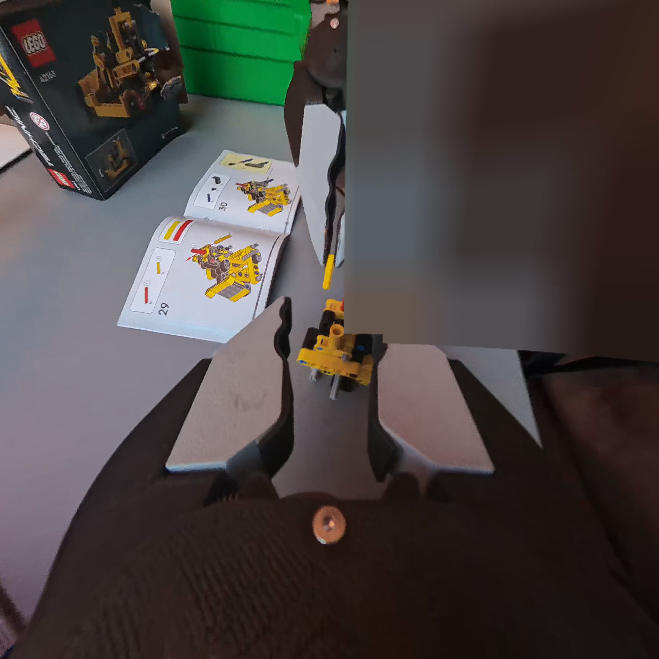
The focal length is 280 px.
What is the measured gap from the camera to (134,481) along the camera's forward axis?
6.1cm

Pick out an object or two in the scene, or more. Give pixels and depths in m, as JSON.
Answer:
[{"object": "lego box", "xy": [86, 80], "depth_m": 0.221}, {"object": "open instruction booklet", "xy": [214, 266], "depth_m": 0.221}, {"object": "green bin", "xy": [239, 44], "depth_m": 0.338}, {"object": "yellow axle", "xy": [328, 272], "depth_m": 0.175}]

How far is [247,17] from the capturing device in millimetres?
316

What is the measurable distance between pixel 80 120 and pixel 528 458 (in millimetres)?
349

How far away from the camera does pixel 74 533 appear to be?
0.053m

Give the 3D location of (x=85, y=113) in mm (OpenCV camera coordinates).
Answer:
(-193, -171, 228)

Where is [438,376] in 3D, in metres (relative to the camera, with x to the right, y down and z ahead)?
(0.034, 0.015, 0.086)

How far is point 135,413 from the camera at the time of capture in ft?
0.580

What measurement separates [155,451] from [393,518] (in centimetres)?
5.4

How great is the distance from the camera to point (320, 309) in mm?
229

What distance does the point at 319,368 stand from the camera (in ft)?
0.562

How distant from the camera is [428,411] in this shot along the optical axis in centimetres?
7.5

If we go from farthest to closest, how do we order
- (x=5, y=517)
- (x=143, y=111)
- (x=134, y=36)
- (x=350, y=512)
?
(x=143, y=111), (x=134, y=36), (x=5, y=517), (x=350, y=512)

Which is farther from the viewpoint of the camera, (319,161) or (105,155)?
(105,155)

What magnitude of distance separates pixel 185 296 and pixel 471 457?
209mm

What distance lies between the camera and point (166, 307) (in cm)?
20.9

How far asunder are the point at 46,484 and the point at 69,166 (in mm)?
243

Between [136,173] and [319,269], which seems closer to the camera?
[319,269]
